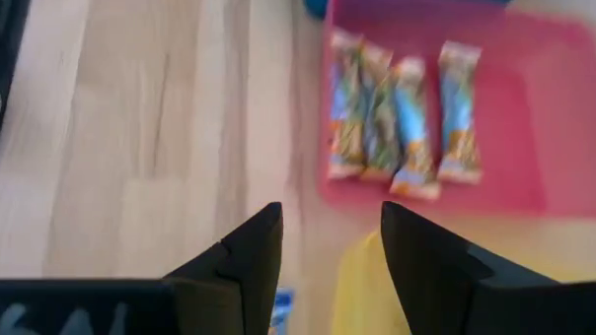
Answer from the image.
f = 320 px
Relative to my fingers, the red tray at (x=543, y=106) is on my right.
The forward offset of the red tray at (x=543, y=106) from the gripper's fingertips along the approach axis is 209 mm.
